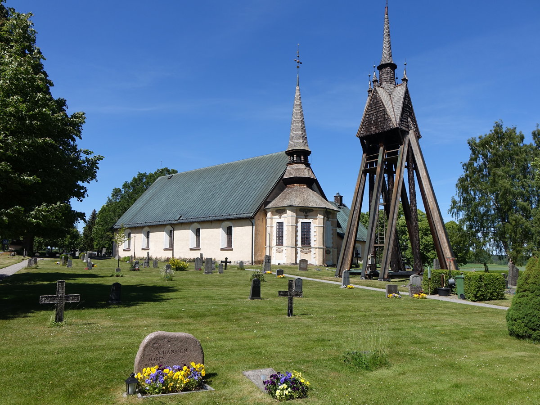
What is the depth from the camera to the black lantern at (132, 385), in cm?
654.3
